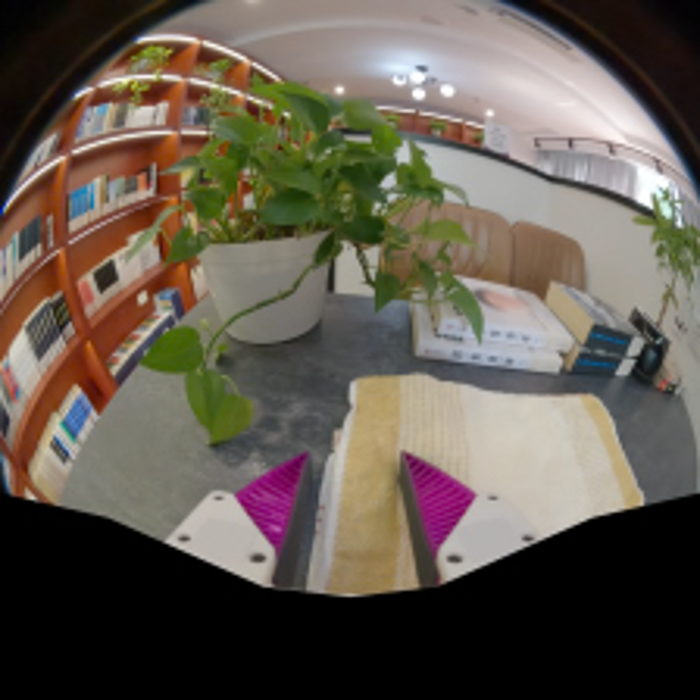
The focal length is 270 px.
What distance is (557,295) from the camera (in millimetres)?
348

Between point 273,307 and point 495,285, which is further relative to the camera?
point 495,285

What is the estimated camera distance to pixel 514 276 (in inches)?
31.19

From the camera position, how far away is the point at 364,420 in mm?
215

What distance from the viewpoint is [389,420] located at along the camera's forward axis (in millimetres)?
215

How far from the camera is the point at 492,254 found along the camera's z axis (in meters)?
0.712

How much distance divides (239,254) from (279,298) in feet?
0.192

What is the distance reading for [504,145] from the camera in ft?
3.032

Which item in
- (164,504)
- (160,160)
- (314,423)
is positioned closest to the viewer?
(164,504)

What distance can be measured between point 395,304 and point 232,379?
26.6 cm

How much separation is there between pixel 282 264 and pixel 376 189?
11.4 centimetres

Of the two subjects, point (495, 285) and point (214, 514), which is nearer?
point (214, 514)

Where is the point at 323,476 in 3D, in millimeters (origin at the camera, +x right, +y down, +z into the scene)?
(-20, 96, 190)

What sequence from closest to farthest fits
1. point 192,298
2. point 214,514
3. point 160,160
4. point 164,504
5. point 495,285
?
point 214,514, point 164,504, point 495,285, point 160,160, point 192,298

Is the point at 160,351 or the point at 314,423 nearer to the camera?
the point at 160,351

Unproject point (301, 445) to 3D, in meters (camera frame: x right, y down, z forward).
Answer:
(-0.041, 0.080, 0.215)

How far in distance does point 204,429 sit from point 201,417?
2.9 centimetres

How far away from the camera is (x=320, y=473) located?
0.194 meters

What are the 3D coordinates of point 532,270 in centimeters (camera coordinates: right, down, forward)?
(65.1, -28.1, 78.7)

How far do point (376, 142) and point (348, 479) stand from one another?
29.3 centimetres

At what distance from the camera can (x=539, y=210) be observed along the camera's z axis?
40.91 inches

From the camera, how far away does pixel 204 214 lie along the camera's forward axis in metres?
0.192

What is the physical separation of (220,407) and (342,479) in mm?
116
